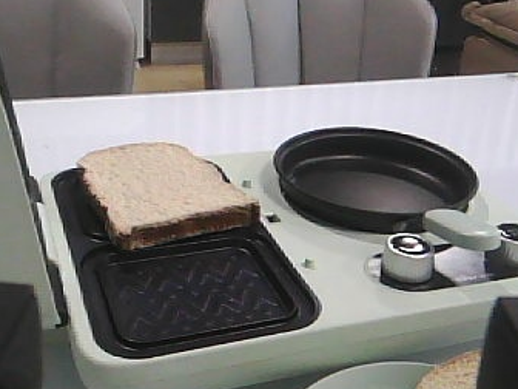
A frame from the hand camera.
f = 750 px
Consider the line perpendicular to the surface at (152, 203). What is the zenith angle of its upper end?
2°

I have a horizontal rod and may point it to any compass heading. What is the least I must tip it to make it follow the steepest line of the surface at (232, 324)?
10°

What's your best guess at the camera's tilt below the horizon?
26°

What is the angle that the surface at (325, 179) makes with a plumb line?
86°

